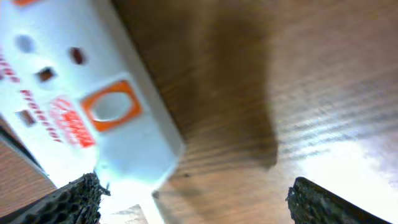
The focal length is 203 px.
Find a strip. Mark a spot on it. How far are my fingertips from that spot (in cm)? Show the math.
Where the fingertips would meet: at (196, 185), depth: about 9.5 cm
Strip: at (80, 93), depth: about 8.0 cm
Ahead = object depth - fingertip depth = 8.0 - 9.5 = -1.5 cm
Right of the fingertips: about -4.7 cm
Down from the fingertips: about -4.2 cm
Distance = sqrt(ahead^2 + right^2 + down^2) = sqrt((-1.5)^2 + (-4.7)^2 + (-4.2)^2) = 6.5 cm
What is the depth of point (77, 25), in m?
0.074
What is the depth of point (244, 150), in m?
0.107
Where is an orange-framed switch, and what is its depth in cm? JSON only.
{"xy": [108, 107], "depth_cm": 8.2}
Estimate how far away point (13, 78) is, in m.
0.082
